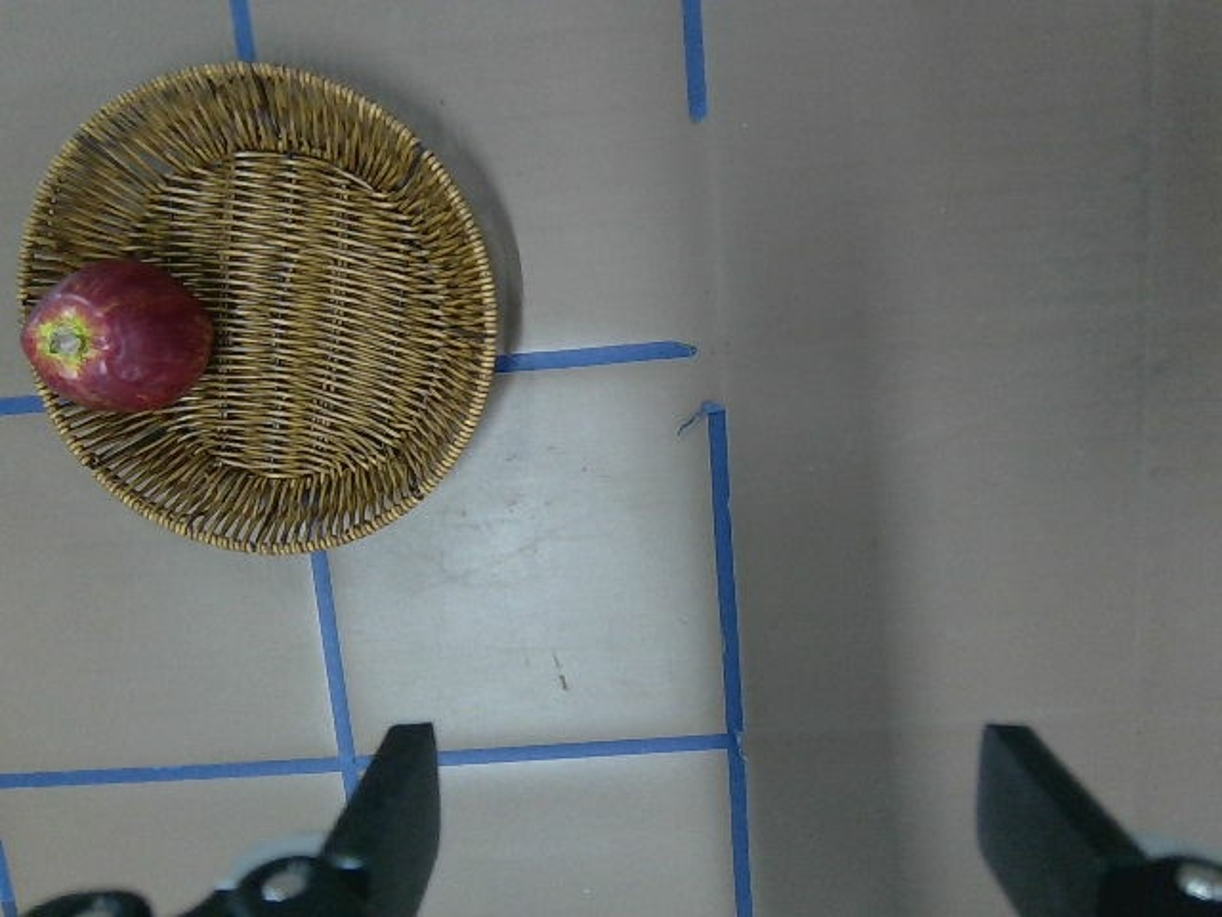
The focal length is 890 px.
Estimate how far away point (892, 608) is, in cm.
52.8
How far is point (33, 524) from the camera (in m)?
0.53
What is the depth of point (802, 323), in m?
0.50
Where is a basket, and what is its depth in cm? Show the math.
Pixel: (325, 239)
Edges: (210, 66), (311, 551)
Size in the image = √((311 - 210)² + (551 - 66)²) = 495 px
Physical size ≈ 25.3 cm
Distance = focal length × physical size / size in the image = 890 × 25.3 / 495 = 45.5 cm
